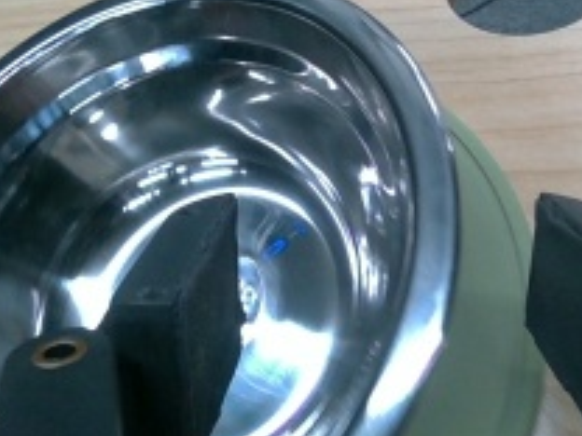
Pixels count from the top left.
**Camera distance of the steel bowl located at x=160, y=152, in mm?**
Looks like 167 millimetres.

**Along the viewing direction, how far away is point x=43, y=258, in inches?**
Estimated at 6.6 inches.

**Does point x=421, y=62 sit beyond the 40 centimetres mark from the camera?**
No

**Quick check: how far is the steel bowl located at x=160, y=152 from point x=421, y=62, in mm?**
Best guess: 76 millimetres.

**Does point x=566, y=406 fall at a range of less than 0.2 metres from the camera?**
Yes

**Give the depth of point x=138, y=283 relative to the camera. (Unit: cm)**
I'd say 7.6 centimetres.

